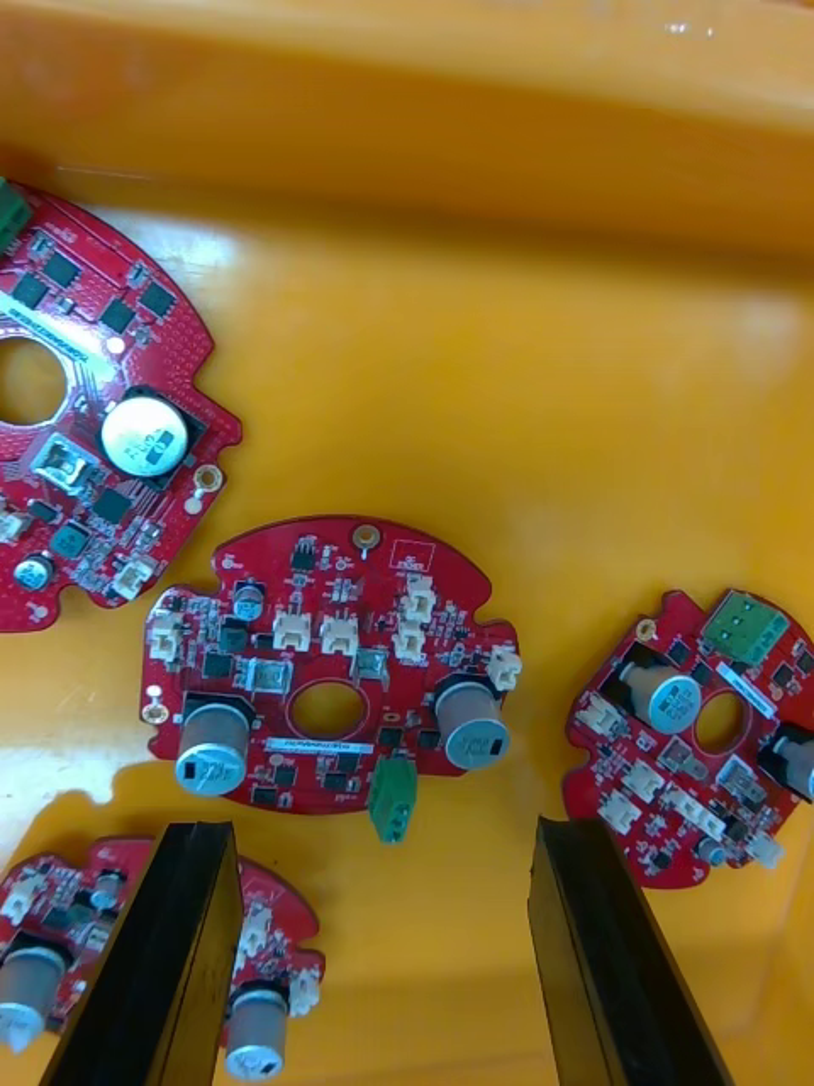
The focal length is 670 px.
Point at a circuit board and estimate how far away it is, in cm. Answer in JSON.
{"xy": [131, 453], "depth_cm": 12.9}
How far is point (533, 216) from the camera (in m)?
0.144
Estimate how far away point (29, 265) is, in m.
0.134
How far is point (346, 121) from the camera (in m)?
0.101
